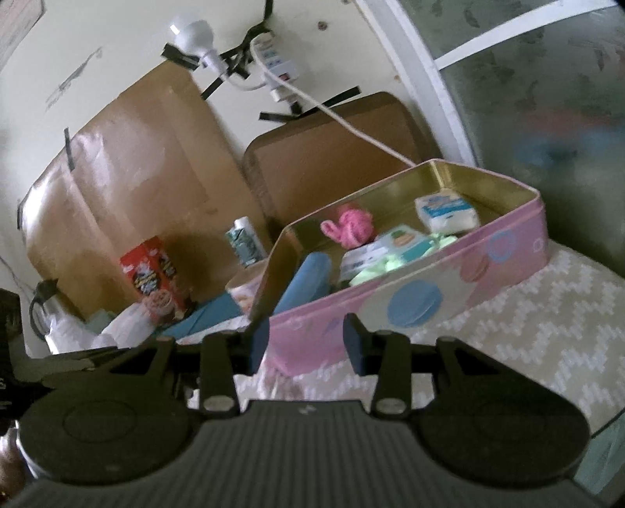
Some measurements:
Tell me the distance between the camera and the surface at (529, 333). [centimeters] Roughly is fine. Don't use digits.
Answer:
Sixteen centimetres
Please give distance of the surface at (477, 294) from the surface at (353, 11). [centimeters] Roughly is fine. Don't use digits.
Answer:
Sixty-three centimetres
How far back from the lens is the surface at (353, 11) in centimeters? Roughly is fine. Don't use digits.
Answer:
Forty-eight centimetres
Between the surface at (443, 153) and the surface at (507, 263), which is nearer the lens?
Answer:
The surface at (507, 263)
